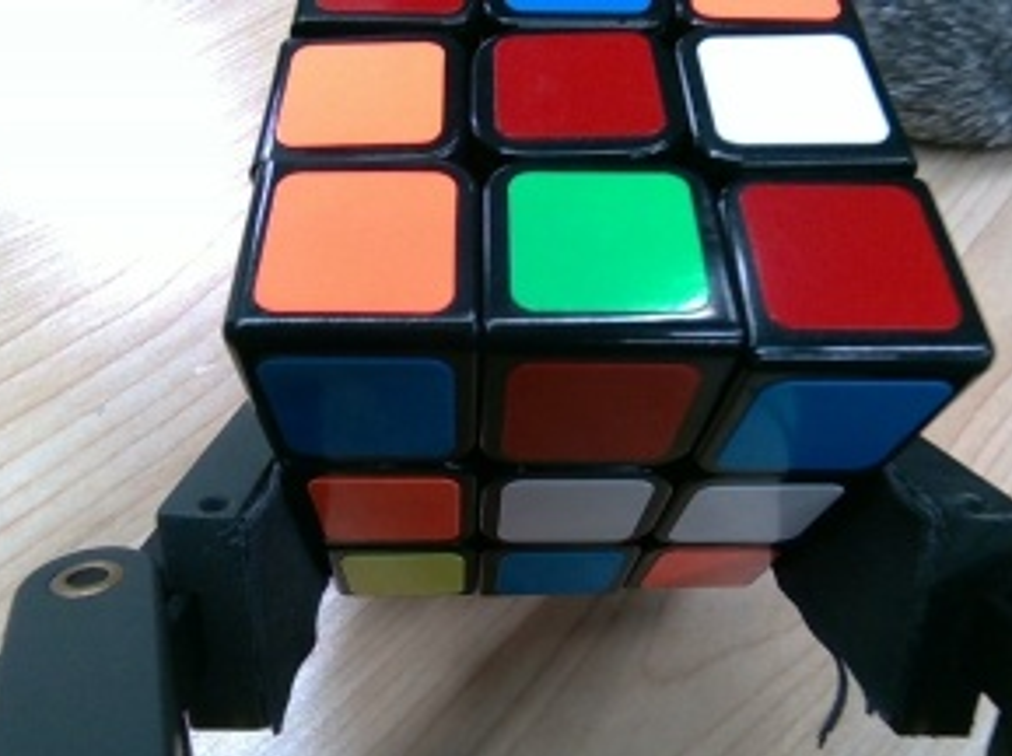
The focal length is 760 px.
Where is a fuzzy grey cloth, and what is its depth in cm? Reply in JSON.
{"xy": [1010, 71], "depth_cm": 17.5}
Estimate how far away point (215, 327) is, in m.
0.15
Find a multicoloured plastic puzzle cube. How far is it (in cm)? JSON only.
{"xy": [604, 323], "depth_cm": 5.6}
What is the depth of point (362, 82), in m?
0.07
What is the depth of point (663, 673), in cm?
11.7
